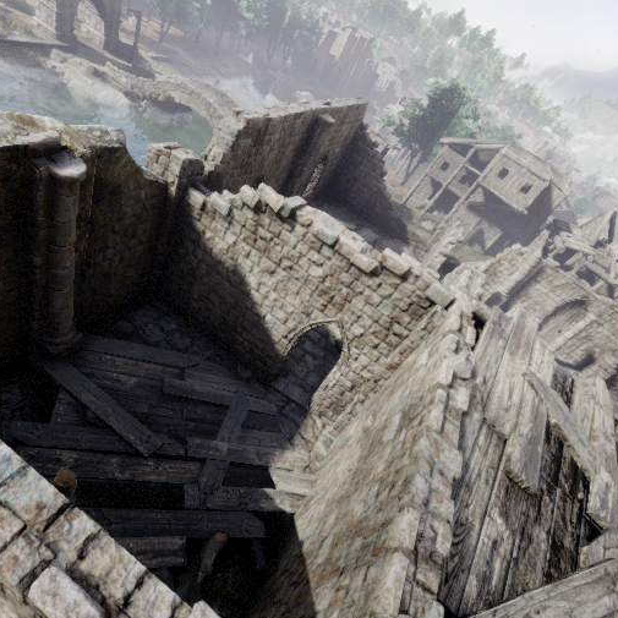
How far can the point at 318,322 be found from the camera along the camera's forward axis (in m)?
12.6

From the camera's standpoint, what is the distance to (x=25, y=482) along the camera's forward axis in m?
3.56

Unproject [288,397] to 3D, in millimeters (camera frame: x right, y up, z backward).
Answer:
(-813, -3356, -14616)

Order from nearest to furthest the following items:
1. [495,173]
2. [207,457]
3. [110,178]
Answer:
[110,178] < [207,457] < [495,173]

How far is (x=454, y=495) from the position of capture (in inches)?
259

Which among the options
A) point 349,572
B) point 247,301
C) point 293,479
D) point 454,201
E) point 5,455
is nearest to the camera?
point 5,455

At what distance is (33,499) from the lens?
11.5ft

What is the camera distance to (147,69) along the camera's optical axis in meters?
42.1

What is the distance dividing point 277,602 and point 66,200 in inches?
369

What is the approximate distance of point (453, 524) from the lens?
20.7 feet

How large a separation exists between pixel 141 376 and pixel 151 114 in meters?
36.1

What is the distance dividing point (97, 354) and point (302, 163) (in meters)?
14.2

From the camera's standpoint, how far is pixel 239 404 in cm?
1314

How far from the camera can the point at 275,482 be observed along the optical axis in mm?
11727

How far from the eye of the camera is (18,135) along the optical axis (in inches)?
284

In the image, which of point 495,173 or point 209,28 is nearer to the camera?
point 495,173

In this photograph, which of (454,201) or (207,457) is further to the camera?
(454,201)

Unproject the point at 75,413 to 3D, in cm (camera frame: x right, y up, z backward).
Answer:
(-627, -279, -1003)

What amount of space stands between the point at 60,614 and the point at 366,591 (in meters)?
3.55

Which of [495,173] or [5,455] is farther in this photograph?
[495,173]

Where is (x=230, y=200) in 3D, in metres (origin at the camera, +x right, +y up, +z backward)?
(-2.40, 3.27, -11.98)

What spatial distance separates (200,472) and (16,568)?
7.87 meters

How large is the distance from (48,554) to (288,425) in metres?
10.8
